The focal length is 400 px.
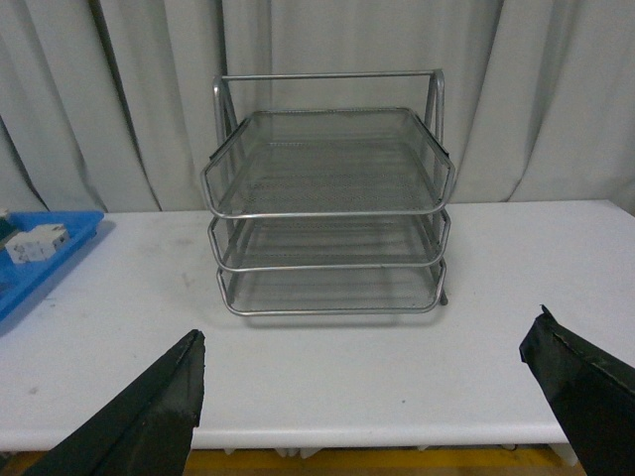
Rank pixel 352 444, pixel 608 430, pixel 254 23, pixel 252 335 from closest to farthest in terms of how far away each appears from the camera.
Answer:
pixel 608 430 → pixel 352 444 → pixel 252 335 → pixel 254 23

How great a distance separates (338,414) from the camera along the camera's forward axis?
15.21 inches

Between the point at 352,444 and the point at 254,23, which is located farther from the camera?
the point at 254,23

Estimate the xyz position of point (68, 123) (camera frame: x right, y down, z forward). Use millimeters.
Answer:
(-433, -208, 681)

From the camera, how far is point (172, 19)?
0.567 metres

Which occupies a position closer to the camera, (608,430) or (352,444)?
(608,430)

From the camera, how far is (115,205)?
30.87 inches

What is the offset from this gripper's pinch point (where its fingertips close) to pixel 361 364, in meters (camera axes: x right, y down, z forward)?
(0.041, 0.113, 0.340)

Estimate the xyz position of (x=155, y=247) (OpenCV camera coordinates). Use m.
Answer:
(-0.277, 0.008, 0.671)

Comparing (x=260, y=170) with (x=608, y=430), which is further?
(x=260, y=170)

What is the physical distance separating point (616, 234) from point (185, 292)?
706mm

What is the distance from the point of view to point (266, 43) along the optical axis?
2.013 ft

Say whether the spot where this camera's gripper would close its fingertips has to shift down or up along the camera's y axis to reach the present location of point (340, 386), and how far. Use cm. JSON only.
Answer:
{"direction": "down", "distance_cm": 12.9}

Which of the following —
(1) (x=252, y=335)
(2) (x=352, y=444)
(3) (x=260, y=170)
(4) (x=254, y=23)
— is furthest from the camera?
(3) (x=260, y=170)

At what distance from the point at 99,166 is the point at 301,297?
0.472 metres

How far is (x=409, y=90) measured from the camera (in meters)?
0.645

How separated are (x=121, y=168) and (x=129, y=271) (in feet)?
0.736

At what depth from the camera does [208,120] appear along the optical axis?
652mm

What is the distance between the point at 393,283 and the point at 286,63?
38.2 centimetres

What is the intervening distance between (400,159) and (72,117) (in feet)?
1.863

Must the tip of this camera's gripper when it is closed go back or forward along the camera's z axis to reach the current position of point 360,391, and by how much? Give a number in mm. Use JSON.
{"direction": "forward", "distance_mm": 308}

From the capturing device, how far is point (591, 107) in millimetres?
651

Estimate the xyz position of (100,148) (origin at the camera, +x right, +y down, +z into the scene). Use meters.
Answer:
(-0.387, -0.168, 0.698)

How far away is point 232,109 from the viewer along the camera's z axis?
0.616 metres

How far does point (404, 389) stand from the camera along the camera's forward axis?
0.409m

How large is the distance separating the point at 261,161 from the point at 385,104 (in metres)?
0.234

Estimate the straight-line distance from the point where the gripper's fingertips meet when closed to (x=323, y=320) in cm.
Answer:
41.1
